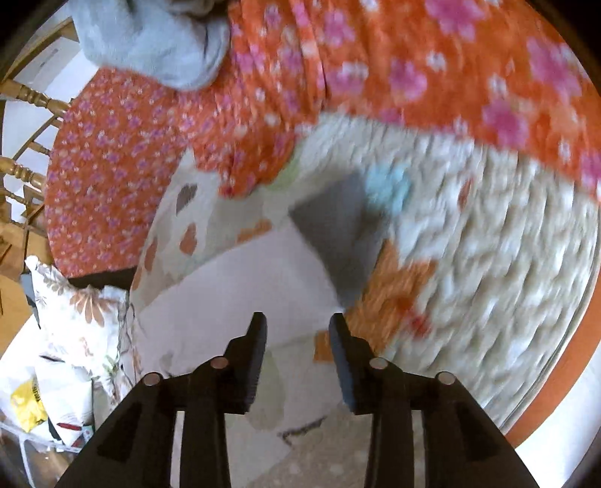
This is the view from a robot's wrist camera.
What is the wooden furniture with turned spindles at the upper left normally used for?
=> It looks like a chair, which is normally used for sitting on.
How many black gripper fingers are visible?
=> Two fingers
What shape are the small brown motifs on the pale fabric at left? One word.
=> Hearts
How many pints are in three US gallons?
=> There are 24 US pints in three US gallons.
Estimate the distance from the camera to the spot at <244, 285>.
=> about 25.0cm
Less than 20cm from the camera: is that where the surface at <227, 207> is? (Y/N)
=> N
